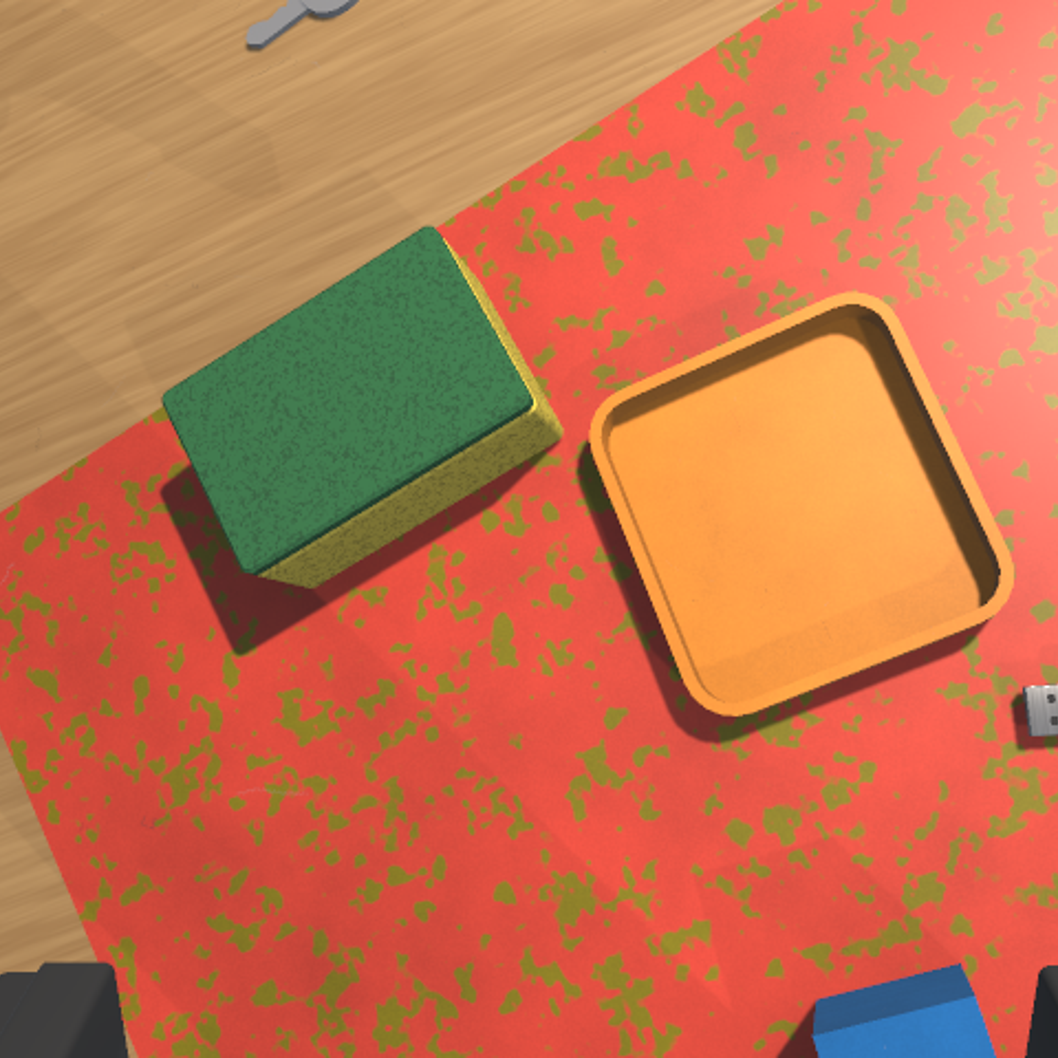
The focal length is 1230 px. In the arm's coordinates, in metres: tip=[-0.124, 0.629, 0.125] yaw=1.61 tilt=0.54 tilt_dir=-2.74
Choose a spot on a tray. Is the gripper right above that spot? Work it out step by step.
Tray: at (799, 505)
Spot straight below the gripper: (751, 826)
Gap right in the picture ~ 0.014 m
Gap up in the picture ~ 0.083 m
Picture right, in the arm's axes = (cos(yaw), sin(yaw)) = (cos(1.61), sin(1.61)) = (-0.039, 0.999)
Picture up, in the arm's axes = (-sin(yaw), cos(yaw)) = (-0.999, -0.039)
Move = gap right * picture right + gap up * picture up = 0.014 * (-0.039, 0.999) + 0.083 * (-0.999, -0.039) = (-0.083, 0.011) m
New position = tip + move = (-0.124, 0.629) + (-0.083, 0.011) = (-0.207, 0.640) m
Distance to move = sqrt((-0.083)**2 + 0.011**2) = 0.084 m
Lined up (within 0.02 m)? 0.084 >= 0.02, so no
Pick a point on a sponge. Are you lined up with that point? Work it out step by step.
Sponge: at (360, 415)
Spot straight below the gripper: (751, 826)
Gap right in the picture ~ -0.093 m
Gap up in the picture ~ 0.104 m
Picture right, in the arm's axes = (cos(yaw), sin(yaw)) = (cos(1.61), sin(1.61)) = (-0.039, 0.999)
Picture up, in the arm's axes = (-sin(yaw), cos(yaw)) = (-0.999, -0.039)
Move = gap right * picture right + gap up * picture up = -0.093 * (-0.039, 0.999) + 0.104 * (-0.999, -0.039) = (-0.100, -0.097) m
New position = tip + move = (-0.124, 0.629) + (-0.100, -0.097) = (-0.224, 0.532) m
Distance to move = sqrt((-0.100)**2 + (-0.097)**2) = 0.139 m
Lined up (within 0.02 m)? 0.139 >= 0.02, so no
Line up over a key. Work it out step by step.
Key: at (294, 16)
Spot straight below the gripper: (751, 826)
Gap right in the picture ~ -0.135 m
Gap up in the picture ~ 0.241 m
Picture right, in the arm's axes = (cos(yaw), sin(yaw)) = (cos(1.61), sin(1.61)) = (-0.039, 0.999)
Picture up, in the arm's axes = (-sin(yaw), cos(yaw)) = (-0.999, -0.039)
Move = gap right * picture right + gap up * picture up = -0.135 * (-0.039, 0.999) + 0.241 * (-0.999, -0.039) = (-0.235, -0.144) m
New position = tip + move = (-0.124, 0.629) + (-0.235, -0.144) = (-0.359, 0.485) m
Distance to move = sqrt((-0.235)**2 + (-0.144)**2) = 0.276 m
Already lined up (within 0.02 m)? 0.276 >= 0.02, so no
